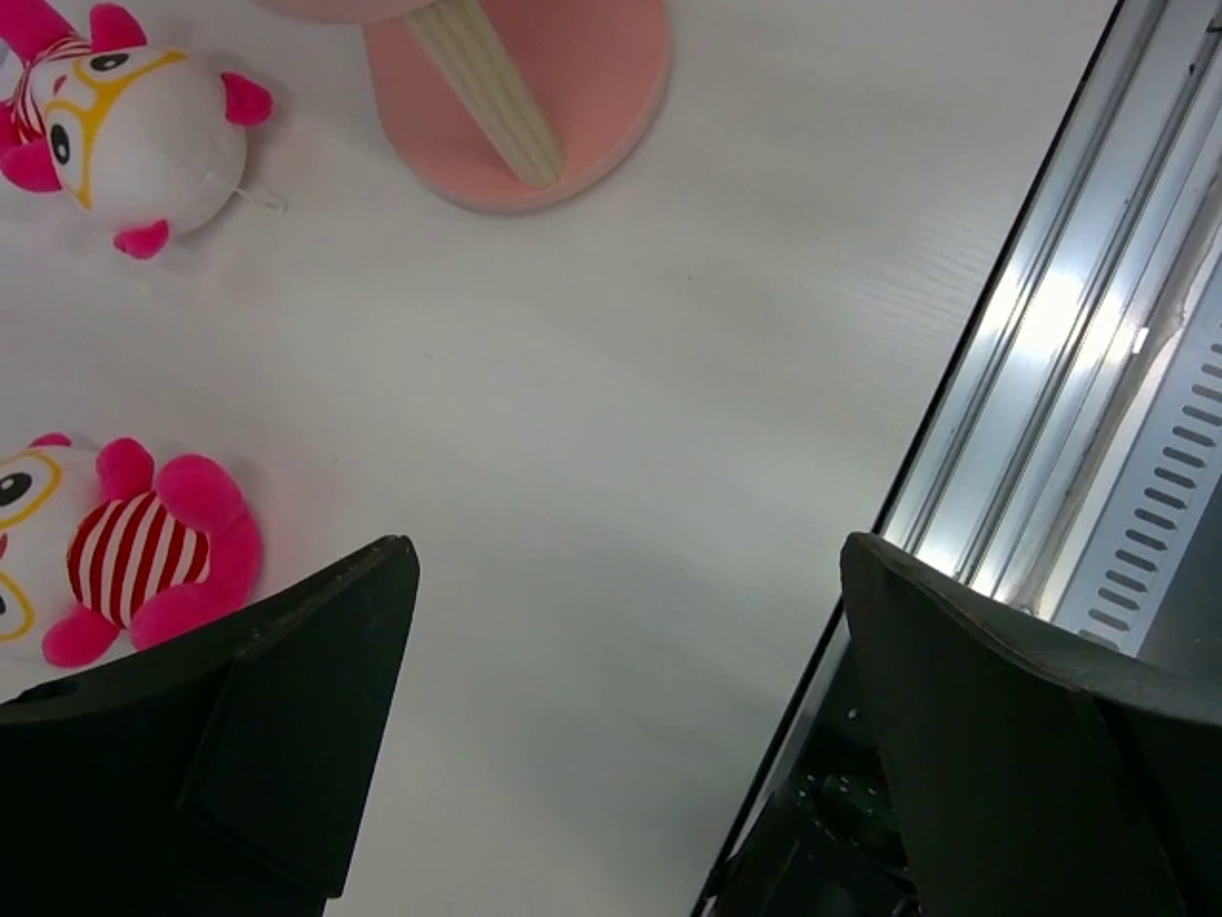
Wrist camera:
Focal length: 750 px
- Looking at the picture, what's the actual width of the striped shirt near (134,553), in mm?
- 68 mm
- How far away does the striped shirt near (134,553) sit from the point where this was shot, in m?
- 0.409 m
